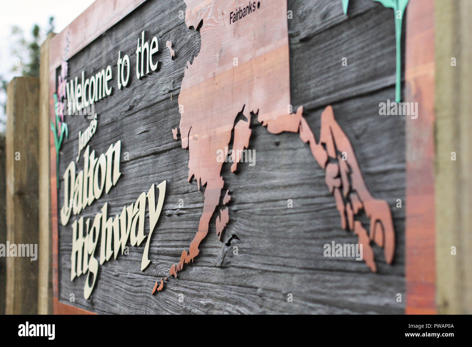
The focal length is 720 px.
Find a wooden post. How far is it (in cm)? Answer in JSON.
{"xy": [45, 187], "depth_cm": 380.2}
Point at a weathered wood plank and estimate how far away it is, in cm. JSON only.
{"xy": [22, 194], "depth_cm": 389.3}
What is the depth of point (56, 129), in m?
3.695
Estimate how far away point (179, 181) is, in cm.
275.6
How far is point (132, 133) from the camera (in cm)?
303.5
